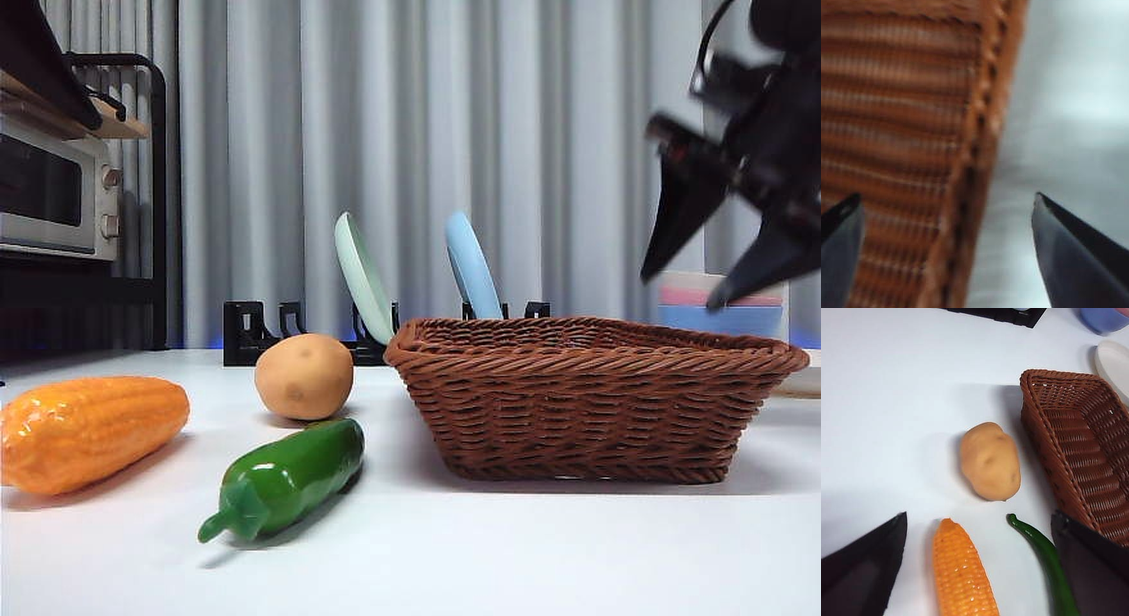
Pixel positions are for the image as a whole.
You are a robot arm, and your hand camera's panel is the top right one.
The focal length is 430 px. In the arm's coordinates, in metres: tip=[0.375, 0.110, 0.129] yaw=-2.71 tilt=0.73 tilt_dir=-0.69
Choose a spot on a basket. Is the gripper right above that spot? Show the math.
Basket: pixel (846, 123)
Going straight down, the gripper lands at: (1021, 234)
Error right in the image: about -0.103 m
Error up in the image: about 0.064 m
Image right, in the arm's axes = (cos(yaw), sin(yaw)) = (cos(-2.71), sin(-2.71)) = (-0.908, -0.418)
Image up, in the arm's axes = (-sin(yaw), cos(yaw)) = (0.418, -0.908)
Move = error right * image right + error up * image up = -0.103 * (-0.908, -0.418) + 0.064 * (0.418, -0.908) = (0.120, -0.015) m
Target = tip + move = (0.375, 0.110) + (0.120, -0.015) = (0.495, 0.095) m
Distance to move = sqrt(0.120^2 + (-0.015)^2) = 0.121 m
Lined up (within 0.02 m)? 0.121 >= 0.02, so no
